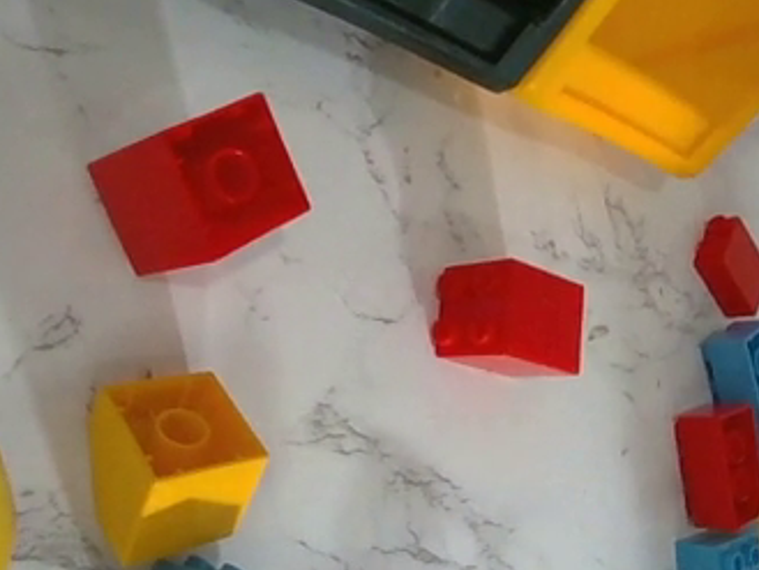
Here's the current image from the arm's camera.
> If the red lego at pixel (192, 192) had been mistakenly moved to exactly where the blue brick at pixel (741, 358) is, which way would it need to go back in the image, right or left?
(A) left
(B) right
A
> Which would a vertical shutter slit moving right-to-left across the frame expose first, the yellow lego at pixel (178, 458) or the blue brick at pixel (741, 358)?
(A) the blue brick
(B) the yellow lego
A
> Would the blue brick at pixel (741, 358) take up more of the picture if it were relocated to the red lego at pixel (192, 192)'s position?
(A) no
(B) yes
B
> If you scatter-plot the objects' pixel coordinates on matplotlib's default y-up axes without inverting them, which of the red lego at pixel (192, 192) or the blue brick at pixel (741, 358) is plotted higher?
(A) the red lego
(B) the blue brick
B
